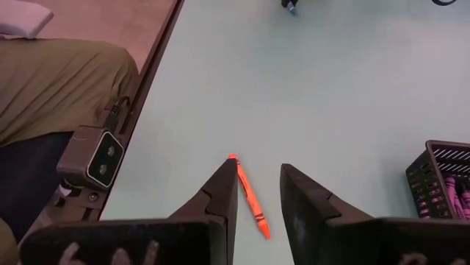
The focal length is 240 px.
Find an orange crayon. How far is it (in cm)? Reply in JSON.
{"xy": [250, 198], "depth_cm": 23.6}
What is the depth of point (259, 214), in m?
0.230
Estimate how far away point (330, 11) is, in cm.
41.0
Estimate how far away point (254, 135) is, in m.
0.278
